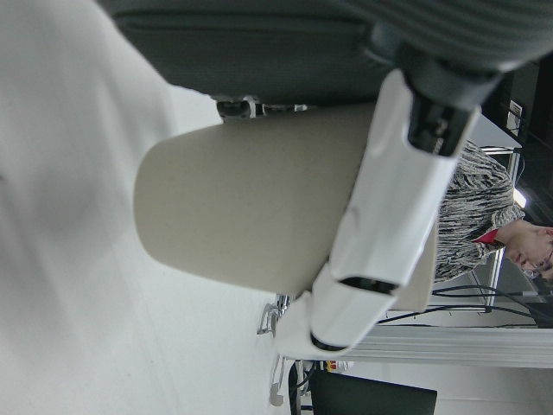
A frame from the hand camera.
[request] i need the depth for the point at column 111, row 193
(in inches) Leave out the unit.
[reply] 8.8
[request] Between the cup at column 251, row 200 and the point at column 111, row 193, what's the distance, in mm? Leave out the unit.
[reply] 131
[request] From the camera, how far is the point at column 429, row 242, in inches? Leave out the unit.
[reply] 4.6
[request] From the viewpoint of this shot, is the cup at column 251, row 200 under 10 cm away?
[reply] no
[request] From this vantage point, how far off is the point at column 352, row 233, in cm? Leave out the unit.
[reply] 9.1
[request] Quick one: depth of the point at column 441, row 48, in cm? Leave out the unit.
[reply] 7.0
